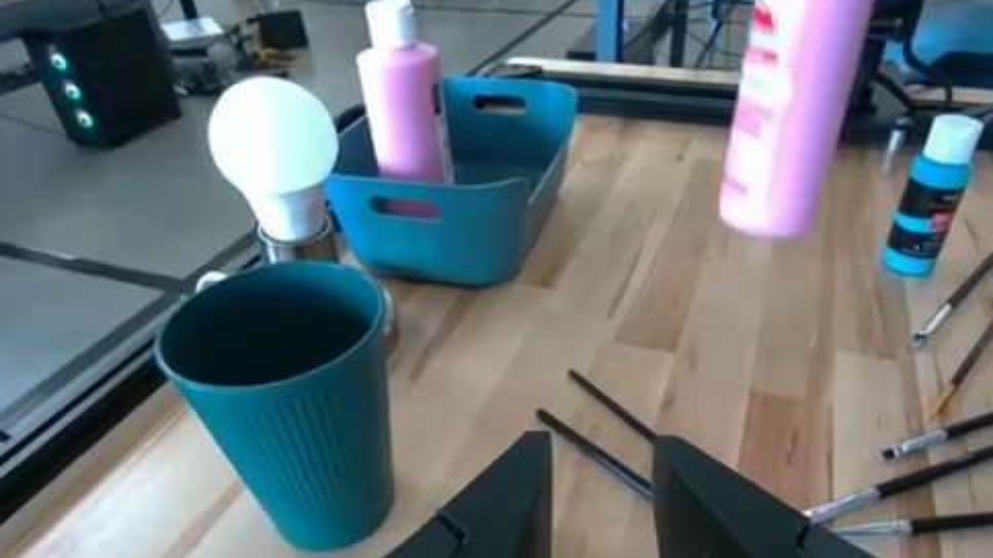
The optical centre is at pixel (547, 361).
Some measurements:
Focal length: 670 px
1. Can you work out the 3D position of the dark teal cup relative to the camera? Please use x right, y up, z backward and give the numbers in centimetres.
(-11.8, 0.3, -28.5)
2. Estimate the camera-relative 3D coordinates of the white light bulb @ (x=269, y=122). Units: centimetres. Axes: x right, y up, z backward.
(-12.6, 10.9, -30.3)
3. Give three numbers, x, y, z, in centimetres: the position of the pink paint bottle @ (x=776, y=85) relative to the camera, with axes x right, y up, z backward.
(10.2, 12.1, -29.1)
